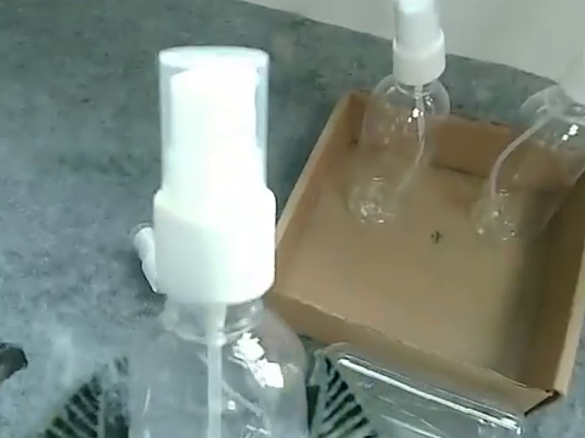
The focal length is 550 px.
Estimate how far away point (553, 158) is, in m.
0.274
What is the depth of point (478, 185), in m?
0.349
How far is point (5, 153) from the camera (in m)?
0.401
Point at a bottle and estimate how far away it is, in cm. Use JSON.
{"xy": [408, 104], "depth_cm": 26.2}
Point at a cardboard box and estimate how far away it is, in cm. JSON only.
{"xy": [476, 316], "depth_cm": 30.7}
